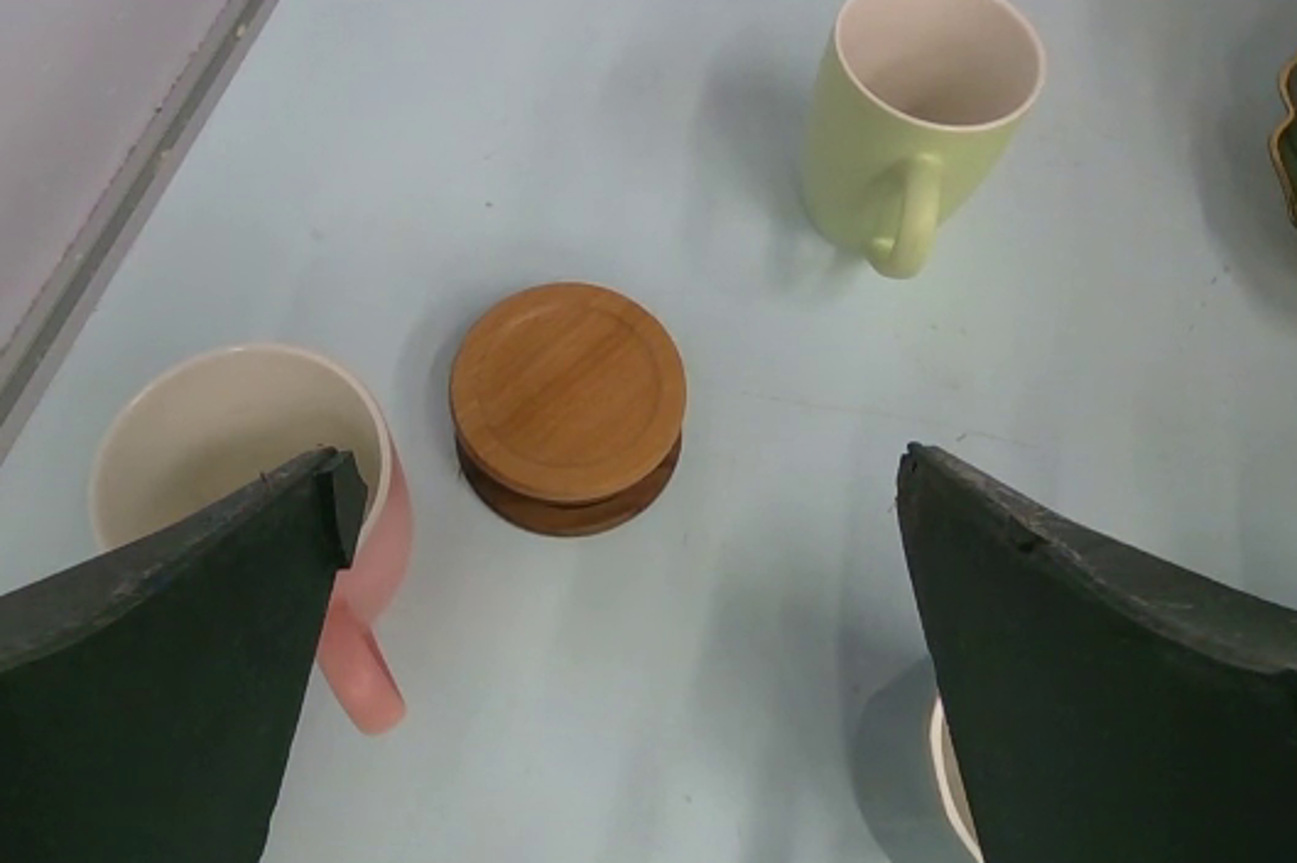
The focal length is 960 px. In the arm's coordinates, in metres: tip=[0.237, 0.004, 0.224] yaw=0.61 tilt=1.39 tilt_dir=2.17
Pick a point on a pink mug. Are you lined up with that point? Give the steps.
Pink mug: pixel (234, 410)
Spot straight below the gripper: (598, 710)
Gap right in the image: about -0.115 m
Gap up in the image: about 0.075 m
Image right, in the arm's axes = (cos(yaw), sin(yaw)) = (cos(0.61), sin(0.61)) = (0.820, 0.573)
Image up, in the arm's axes = (-sin(yaw), cos(yaw)) = (-0.573, 0.820)
Move = gap right * image right + gap up * image up = -0.115 * (0.820, 0.573) + 0.075 * (-0.573, 0.820) = (-0.137, -0.004) m
New position = tip + move = (0.237, 0.004) + (-0.137, -0.004) = (0.100, 0.000) m
Distance to move = sqrt((-0.137)^2 + (-0.004)^2) = 0.137 m
Lined up (within 0.02 m)? 0.137 >= 0.02, so no
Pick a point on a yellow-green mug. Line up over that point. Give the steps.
Yellow-green mug: pixel (930, 72)
Spot straight below the gripper: (598, 710)
Gap right in the image: about 0.137 m
Gap up in the image: about 0.243 m
Image right, in the arm's axes = (cos(yaw), sin(yaw)) = (cos(0.61), sin(0.61)) = (0.820, 0.573)
Image up, in the arm's axes = (-sin(yaw), cos(yaw)) = (-0.573, 0.820)
Move = gap right * image right + gap up * image up = 0.137 * (0.820, 0.573) + 0.243 * (-0.573, 0.820) = (-0.027, 0.278) m
New position = tip + move = (0.237, 0.004) + (-0.027, 0.278) = (0.210, 0.282) m
Distance to move = sqrt((-0.027)^2 + 0.278^2) = 0.279 m
Lined up before the move (within 0.02 m)? 0.279 >= 0.02, so no
